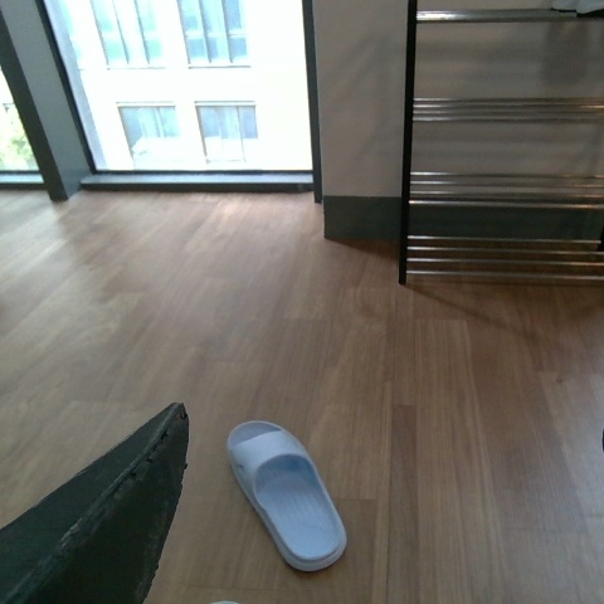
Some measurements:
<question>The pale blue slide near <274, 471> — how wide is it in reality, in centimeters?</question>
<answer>9.1 centimeters.</answer>
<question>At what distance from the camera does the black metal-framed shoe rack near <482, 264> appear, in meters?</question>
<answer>1.217 meters.</answer>
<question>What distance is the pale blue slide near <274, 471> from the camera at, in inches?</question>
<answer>26.9 inches.</answer>
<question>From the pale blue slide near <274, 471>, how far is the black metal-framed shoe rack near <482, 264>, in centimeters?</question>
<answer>75.3 centimeters.</answer>
